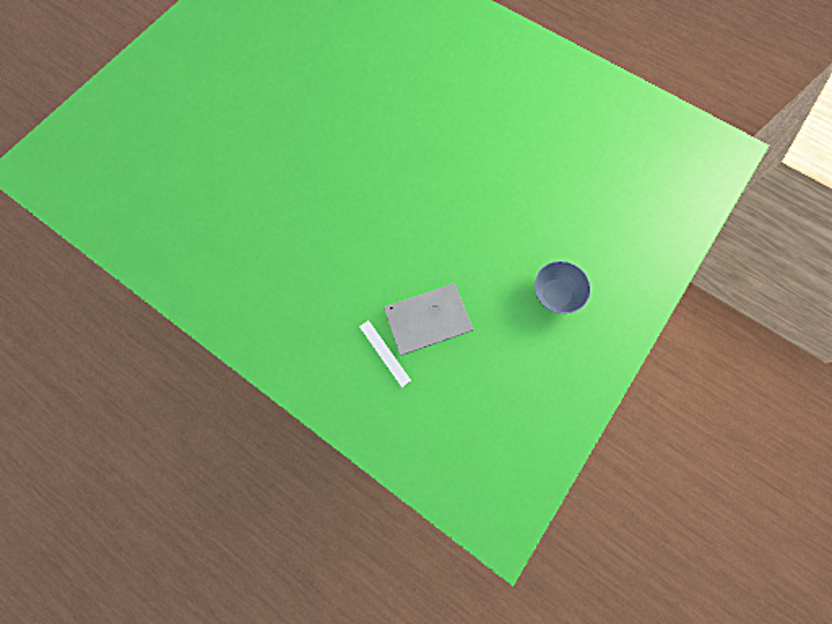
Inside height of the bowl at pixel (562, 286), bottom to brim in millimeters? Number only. 35
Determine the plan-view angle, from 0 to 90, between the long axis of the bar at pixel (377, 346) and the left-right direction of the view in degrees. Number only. 55
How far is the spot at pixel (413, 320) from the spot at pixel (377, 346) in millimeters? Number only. 81
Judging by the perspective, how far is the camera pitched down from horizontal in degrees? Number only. 73
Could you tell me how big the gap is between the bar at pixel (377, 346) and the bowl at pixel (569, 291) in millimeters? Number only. 271
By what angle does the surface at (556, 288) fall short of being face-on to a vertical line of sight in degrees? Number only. 2
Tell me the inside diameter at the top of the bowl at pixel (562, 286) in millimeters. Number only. 97
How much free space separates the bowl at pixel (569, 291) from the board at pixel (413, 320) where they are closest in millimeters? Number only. 127
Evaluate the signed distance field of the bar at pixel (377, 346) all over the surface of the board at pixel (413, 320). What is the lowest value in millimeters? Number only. 10
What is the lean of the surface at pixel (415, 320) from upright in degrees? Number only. 90
